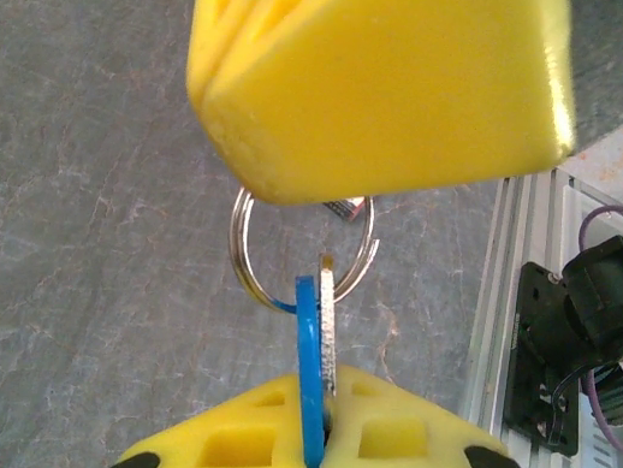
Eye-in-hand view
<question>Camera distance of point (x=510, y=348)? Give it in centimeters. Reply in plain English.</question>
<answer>The distance from the camera to point (x=510, y=348) is 46.0 cm.</answer>
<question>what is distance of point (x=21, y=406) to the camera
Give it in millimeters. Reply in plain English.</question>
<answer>The distance between the lens and point (x=21, y=406) is 311 mm.</answer>
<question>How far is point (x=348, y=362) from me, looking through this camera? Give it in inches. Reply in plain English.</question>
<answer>Point (x=348, y=362) has a depth from the camera of 15.9 in.</answer>
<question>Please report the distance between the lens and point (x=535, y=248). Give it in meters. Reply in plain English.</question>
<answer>From the lens, point (x=535, y=248) is about 0.565 m away.</answer>
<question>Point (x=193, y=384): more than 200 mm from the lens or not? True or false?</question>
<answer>true</answer>
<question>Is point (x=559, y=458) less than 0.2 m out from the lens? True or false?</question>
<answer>false</answer>
